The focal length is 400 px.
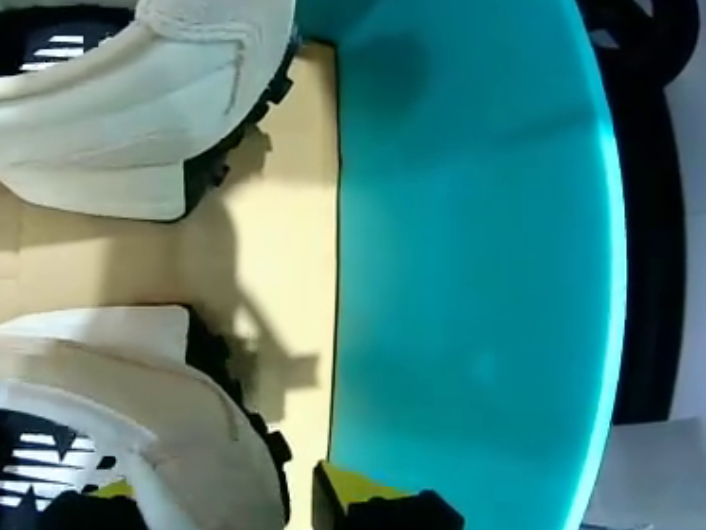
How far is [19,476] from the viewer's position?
0.082 meters

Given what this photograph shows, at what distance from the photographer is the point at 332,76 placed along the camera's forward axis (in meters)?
0.195

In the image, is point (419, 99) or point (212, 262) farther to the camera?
point (212, 262)

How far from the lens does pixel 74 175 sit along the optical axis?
10.5cm

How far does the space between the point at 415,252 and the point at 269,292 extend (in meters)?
0.070

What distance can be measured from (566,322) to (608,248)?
0.066 ft

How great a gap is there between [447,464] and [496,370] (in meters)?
0.036

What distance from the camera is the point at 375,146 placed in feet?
0.544

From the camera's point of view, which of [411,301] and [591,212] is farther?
[411,301]

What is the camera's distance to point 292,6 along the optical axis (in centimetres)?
8.3

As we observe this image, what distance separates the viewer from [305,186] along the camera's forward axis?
0.185 metres

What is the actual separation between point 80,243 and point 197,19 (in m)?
0.116

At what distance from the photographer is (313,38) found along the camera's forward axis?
18.9 centimetres

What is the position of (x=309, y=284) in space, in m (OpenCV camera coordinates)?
(-0.020, 0.009, 0.184)

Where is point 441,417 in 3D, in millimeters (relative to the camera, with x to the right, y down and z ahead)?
(30, 47, 119)

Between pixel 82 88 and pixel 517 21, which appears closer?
pixel 82 88

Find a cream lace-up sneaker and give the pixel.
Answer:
(17, 368)

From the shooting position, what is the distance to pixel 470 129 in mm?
116
